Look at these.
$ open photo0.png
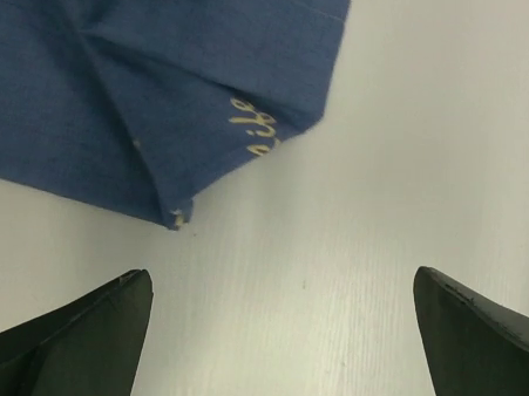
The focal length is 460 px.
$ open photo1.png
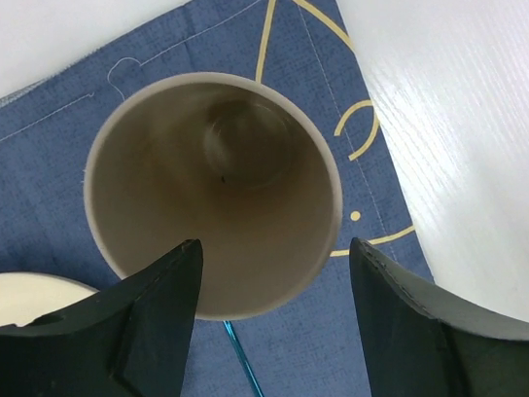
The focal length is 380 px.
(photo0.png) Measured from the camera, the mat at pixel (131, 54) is 12 inches away.
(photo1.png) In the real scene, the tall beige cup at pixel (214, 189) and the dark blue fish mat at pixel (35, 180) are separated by 5 inches, point to point.
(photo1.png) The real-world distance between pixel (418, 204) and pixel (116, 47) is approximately 9 inches.
